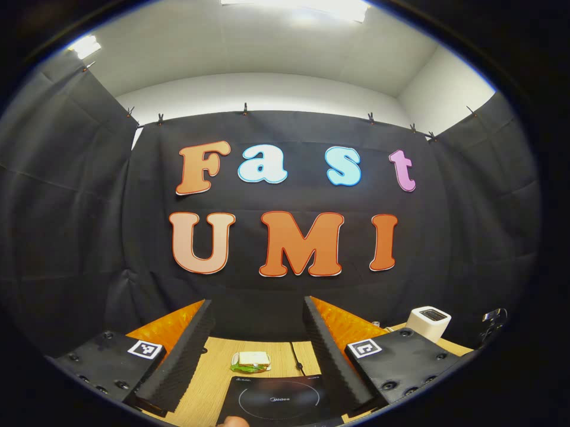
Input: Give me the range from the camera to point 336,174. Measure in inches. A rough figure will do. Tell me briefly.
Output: Point 336,174 has a depth from the camera of 34 inches.
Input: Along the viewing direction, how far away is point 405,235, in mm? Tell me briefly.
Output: From the viewpoint of this photo, point 405,235 is 825 millimeters away.
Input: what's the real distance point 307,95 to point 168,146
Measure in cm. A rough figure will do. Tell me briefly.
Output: Taking depth into account, point 307,95 and point 168,146 are 197 centimeters apart.
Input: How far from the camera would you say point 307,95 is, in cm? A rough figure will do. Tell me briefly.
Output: Point 307,95 has a depth from the camera of 198 centimeters.
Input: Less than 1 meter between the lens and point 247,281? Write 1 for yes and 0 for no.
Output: 1
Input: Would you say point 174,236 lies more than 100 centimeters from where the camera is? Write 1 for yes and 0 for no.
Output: 0
